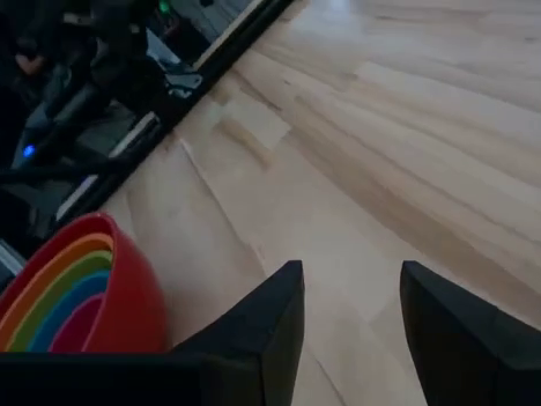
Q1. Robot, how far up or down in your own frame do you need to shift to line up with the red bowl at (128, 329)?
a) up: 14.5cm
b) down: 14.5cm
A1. b

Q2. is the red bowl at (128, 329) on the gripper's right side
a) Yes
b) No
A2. b

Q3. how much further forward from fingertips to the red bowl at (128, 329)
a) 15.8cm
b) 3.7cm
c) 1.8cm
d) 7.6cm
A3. a

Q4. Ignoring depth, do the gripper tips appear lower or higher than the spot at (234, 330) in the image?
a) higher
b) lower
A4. a

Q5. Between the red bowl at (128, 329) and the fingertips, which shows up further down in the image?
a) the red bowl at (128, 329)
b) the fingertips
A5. a

